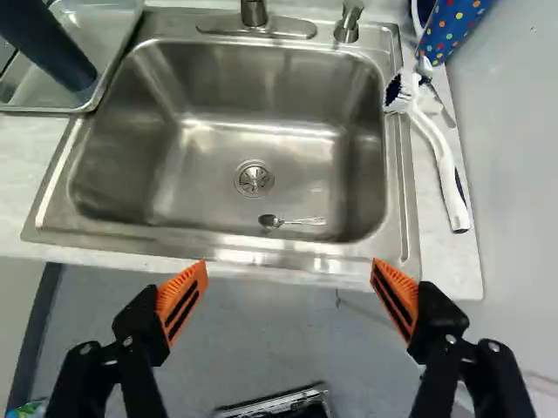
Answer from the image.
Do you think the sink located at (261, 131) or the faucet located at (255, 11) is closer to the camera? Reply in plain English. In this photo, of the sink located at (261, 131) and the faucet located at (255, 11), the one closer to the camera is the faucet.
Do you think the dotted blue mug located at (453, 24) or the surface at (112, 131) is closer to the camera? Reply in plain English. In this photo, of the dotted blue mug located at (453, 24) and the surface at (112, 131), the one closer to the camera is the dotted blue mug located at (453, 24).
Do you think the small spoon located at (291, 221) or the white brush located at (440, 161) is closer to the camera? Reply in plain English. In this photo, of the small spoon located at (291, 221) and the white brush located at (440, 161), the one closer to the camera is the white brush.
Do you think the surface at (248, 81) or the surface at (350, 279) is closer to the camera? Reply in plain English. In this photo, of the surface at (248, 81) and the surface at (350, 279), the one closer to the camera is the surface at (350, 279).
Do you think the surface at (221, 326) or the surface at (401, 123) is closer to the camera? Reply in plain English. In this photo, of the surface at (221, 326) and the surface at (401, 123), the one closer to the camera is the surface at (401, 123).
